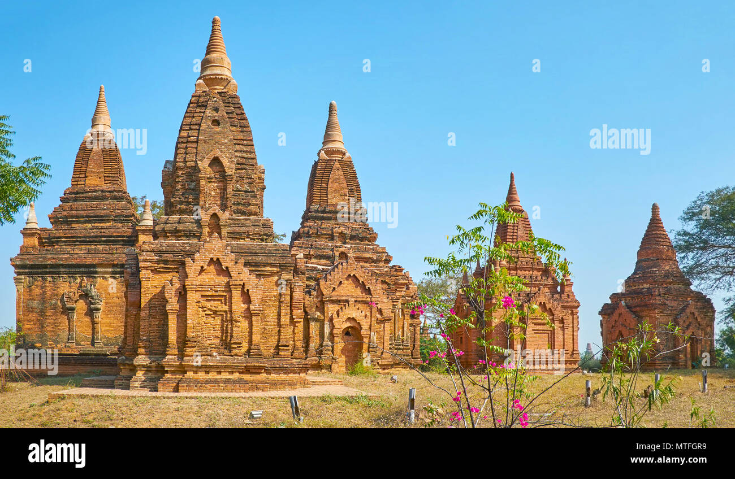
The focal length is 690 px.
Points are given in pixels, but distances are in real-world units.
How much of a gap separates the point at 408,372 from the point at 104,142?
18.3 meters

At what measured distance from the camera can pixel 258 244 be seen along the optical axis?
2078cm

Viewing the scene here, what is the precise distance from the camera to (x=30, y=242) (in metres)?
30.7

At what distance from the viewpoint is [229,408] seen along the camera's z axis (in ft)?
53.6

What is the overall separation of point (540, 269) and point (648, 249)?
18.8 feet

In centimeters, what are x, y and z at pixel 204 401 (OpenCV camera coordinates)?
(-403, 401, 1709)

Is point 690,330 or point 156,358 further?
point 690,330

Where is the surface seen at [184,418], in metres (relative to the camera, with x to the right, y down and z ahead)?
(-4.11, 4.02, 15.48)

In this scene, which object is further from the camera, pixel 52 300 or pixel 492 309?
pixel 52 300

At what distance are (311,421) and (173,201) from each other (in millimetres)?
9595

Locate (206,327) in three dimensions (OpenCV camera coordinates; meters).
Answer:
(-4.66, 2.56, 19.97)

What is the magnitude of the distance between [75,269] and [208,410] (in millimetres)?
16634

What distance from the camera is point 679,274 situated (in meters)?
34.6

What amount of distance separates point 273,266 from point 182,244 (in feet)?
9.05

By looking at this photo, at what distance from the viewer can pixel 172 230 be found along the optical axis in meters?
21.1

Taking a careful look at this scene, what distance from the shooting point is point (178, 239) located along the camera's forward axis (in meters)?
21.2

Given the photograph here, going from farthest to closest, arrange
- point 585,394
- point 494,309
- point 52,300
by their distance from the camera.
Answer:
point 52,300, point 585,394, point 494,309

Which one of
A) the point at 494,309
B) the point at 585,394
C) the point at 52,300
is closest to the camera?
the point at 494,309

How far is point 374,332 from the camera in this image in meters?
31.2

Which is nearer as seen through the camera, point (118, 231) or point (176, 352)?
point (176, 352)

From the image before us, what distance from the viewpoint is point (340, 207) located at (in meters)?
36.5
